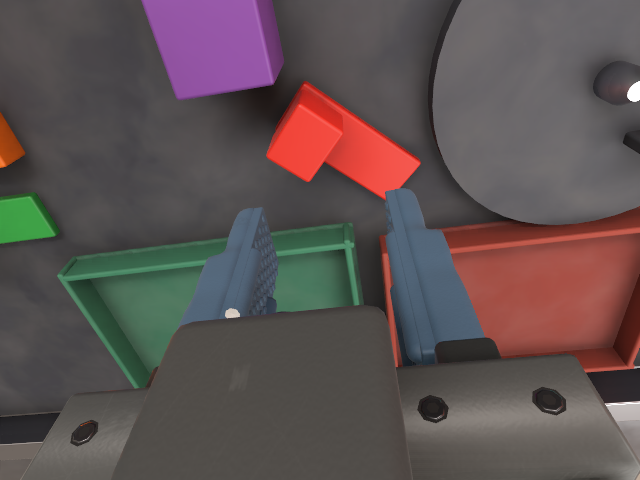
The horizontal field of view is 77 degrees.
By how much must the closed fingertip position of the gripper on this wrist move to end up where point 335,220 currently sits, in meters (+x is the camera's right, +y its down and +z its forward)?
(0.008, -0.010, 0.135)

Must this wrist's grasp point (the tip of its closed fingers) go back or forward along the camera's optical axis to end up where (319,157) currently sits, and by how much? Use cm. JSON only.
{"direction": "forward", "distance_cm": 5.5}

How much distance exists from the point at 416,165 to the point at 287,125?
0.096 m

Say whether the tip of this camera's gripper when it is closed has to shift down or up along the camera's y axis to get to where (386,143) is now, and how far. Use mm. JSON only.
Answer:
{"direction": "up", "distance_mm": 56}

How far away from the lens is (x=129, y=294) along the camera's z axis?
0.335m

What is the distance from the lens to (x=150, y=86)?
0.242 m

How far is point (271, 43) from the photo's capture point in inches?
7.71

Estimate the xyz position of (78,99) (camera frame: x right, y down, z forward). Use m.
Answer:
(-0.149, -0.087, 0.248)

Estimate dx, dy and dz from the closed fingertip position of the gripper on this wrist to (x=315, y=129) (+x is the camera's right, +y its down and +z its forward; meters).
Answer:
(-0.006, -0.052, 0.046)

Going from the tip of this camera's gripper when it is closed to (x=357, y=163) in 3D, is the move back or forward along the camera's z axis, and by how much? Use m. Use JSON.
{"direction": "forward", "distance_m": 0.100}

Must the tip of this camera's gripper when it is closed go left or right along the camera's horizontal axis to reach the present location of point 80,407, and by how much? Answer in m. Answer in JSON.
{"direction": "left", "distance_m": 0.049}

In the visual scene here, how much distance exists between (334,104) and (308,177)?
2.04 inches

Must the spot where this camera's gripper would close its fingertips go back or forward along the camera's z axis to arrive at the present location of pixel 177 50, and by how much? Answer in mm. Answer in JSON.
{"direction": "forward", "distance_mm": 26}

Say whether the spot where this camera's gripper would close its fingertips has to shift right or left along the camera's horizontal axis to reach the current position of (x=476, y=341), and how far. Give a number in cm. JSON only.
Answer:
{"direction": "right", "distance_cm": 2.9}

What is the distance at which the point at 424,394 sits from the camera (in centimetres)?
6.7

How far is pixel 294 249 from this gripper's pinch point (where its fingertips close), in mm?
123

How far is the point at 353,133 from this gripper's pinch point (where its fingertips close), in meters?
0.110

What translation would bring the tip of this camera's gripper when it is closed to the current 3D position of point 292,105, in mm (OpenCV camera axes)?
(-18, -70, 62)

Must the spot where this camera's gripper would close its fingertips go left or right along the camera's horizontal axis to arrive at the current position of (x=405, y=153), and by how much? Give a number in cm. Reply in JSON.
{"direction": "right", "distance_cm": 5.1}

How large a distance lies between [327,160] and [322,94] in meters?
0.041
